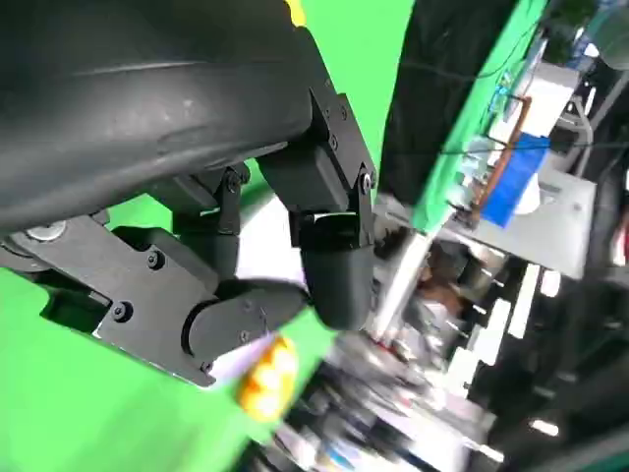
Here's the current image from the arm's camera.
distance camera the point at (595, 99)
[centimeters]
439.7 cm, roughly.
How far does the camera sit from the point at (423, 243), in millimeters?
Estimated at 1454 mm.
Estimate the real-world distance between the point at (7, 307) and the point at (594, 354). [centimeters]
Roughly 466.6 cm in a straight line.
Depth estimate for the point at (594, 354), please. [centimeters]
372.4 cm, roughly.
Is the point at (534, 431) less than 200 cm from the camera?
no
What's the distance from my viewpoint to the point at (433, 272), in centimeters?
305.4 cm or so.
